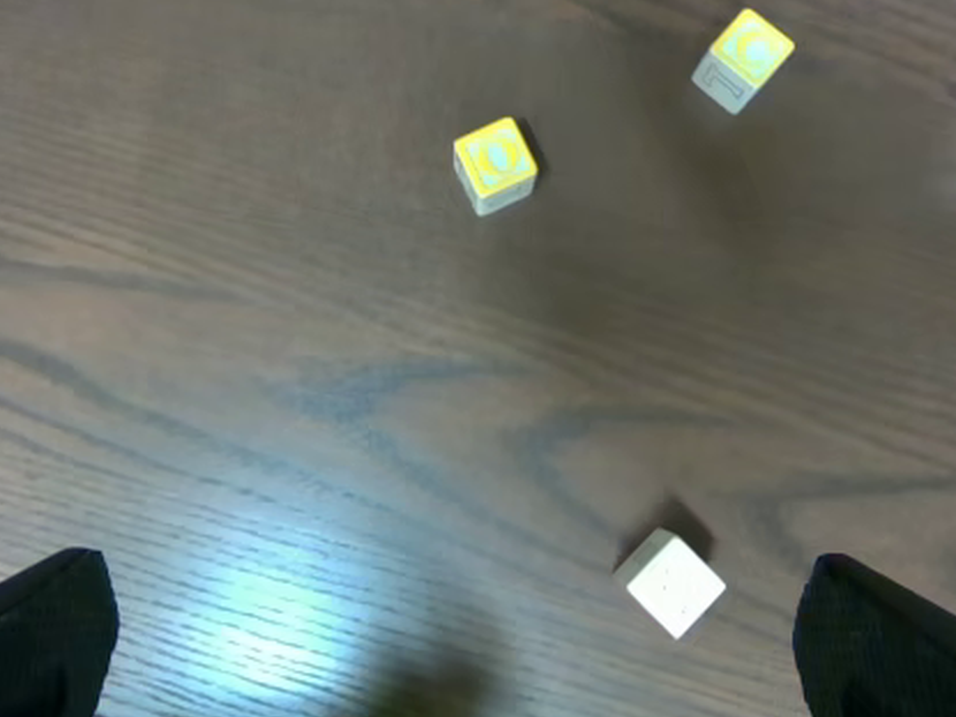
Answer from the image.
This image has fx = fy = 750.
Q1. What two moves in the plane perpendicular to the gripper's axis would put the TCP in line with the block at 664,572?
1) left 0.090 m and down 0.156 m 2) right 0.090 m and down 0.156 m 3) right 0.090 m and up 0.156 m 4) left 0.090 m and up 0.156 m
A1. 2

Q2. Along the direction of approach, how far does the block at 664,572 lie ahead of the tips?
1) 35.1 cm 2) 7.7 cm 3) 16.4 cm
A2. 3

